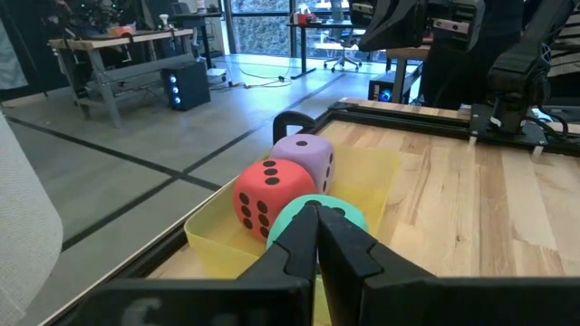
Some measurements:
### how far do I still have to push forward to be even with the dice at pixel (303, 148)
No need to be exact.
30 centimetres forward.

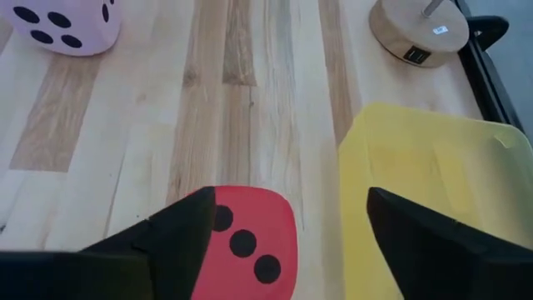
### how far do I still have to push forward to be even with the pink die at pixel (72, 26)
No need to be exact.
18 centimetres forward.

